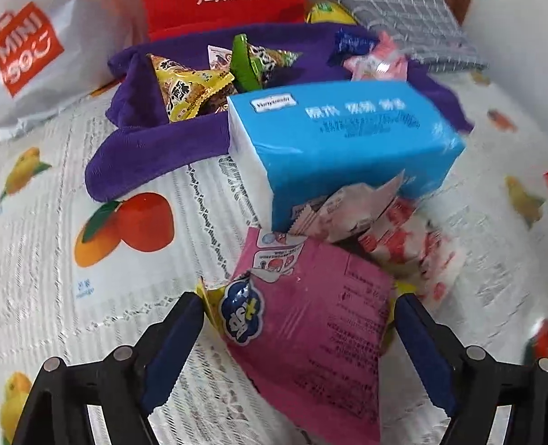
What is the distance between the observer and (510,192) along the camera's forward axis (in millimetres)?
213

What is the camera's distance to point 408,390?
0.123m

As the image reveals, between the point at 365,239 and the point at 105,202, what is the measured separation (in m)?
0.183

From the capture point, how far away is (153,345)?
75mm

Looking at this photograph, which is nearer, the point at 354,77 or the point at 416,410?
the point at 416,410

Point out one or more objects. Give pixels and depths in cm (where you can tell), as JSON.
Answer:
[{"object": "pink snack packet", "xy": [316, 342], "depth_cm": 9.8}, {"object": "fruit-print tablecloth", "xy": [32, 261]}, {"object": "yellow packet", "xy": [210, 306], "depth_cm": 11.2}, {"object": "white-and-red strawberry packet", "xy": [412, 242], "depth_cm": 14.5}, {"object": "blue tissue pack", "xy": [348, 143], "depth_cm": 14.4}]

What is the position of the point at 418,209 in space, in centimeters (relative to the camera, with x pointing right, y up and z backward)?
(11.1, 1.0, -19.5)

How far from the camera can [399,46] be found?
307mm

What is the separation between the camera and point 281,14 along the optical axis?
0.310 m

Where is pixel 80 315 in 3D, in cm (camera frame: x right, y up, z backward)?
(-12.6, -5.9, -14.0)

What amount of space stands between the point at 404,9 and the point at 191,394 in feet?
2.058

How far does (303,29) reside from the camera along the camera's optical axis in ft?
1.054

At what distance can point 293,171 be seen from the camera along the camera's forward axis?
0.439 ft

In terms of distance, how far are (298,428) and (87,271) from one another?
0.530 ft

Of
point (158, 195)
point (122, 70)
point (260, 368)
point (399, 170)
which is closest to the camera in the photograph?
point (260, 368)

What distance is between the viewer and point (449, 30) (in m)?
0.398

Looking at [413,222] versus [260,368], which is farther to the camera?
[413,222]

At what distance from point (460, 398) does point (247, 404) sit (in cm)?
10.7
